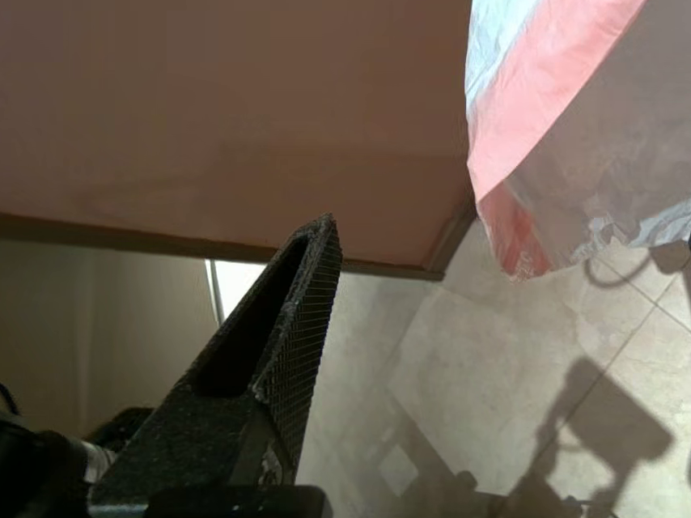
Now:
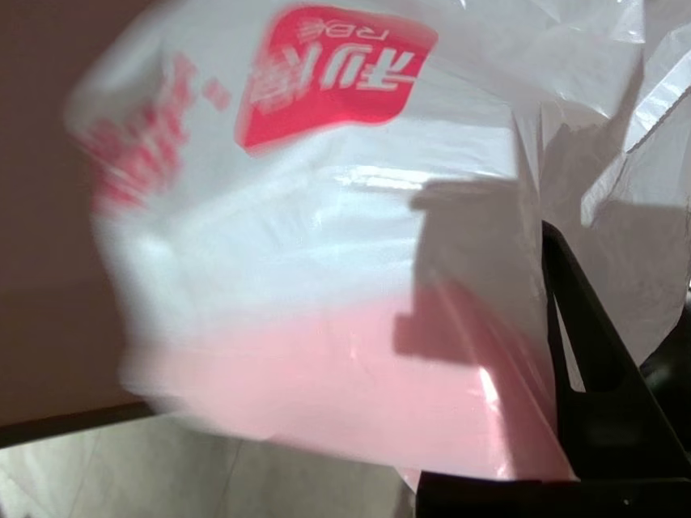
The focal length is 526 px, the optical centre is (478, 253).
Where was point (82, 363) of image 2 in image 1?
[308, 207]
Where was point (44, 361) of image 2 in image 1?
[282, 198]
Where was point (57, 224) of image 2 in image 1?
[309, 73]
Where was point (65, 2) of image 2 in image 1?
out of view
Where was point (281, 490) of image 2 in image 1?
[444, 370]
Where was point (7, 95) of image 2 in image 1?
out of view
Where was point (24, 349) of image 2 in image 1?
[269, 183]
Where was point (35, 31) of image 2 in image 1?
out of view
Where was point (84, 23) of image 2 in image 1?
out of view
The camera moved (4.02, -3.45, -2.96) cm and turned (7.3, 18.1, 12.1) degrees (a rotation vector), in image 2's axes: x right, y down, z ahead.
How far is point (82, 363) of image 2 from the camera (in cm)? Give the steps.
Same point in image 1: (308, 207)
Lens distortion: small
Without the rotation = (308, 207) rotated by (-7.3, -18.1, -12.1) degrees = (97, 335)
Shift in y = 335 - 363 = -28 px
Pixels from centre = 335 - 253 = 82 px
Depth = (focal length × move down - pixels from centre × move ahead) / shift = (526 × (-3.45) - 82 × (-2.96)) / (-28) = (-1814.7 - (-242.72)) / (-28) = -1571.98 / (-28) = 56.1 cm
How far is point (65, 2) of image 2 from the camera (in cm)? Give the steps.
Same point in image 1: out of view, so can't triangulate
Depth by eye ≈ 42.7 cm
